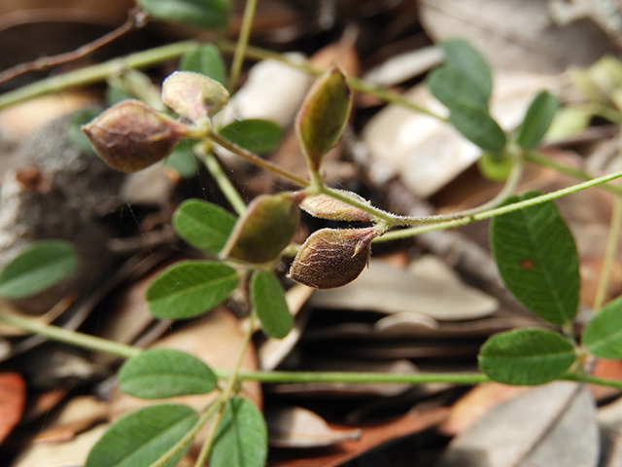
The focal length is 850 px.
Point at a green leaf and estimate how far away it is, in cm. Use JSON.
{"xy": [537, 259], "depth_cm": 6.8}
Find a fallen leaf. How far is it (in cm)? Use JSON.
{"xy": [409, 293], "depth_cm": 8.5}
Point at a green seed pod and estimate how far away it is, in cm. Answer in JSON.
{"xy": [324, 116], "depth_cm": 5.1}
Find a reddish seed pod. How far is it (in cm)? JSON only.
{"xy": [133, 135], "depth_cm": 5.1}
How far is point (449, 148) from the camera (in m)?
0.098
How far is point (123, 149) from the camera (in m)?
0.051
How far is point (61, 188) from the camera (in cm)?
9.0
